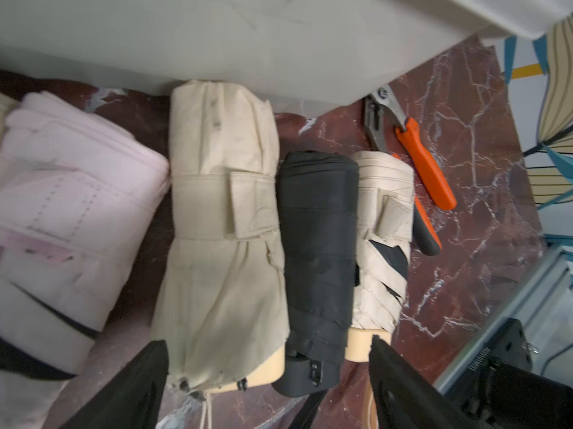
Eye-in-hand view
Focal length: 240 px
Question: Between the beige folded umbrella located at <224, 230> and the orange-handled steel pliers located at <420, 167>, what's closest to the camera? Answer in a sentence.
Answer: Of the beige folded umbrella located at <224, 230> and the orange-handled steel pliers located at <420, 167>, the camera is closer to the beige folded umbrella.

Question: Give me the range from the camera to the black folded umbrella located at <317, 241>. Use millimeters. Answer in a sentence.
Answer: The range from the camera to the black folded umbrella located at <317, 241> is 163 mm.

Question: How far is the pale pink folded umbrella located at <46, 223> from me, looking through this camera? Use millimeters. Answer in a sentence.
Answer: Along the camera's viewing axis, the pale pink folded umbrella located at <46, 223> is 91 mm out.

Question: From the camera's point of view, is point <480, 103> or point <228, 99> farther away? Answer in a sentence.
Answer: Comparing point <480, 103> and point <228, 99>, the more distant object is point <480, 103>.

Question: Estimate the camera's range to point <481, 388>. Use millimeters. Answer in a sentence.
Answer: The picture puts point <481, 388> at a depth of 292 mm.

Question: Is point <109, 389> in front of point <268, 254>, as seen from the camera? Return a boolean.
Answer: true

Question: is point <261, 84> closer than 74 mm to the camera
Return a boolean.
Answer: false

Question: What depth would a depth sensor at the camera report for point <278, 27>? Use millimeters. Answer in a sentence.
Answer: Looking through the camera, point <278, 27> is about 97 mm away.

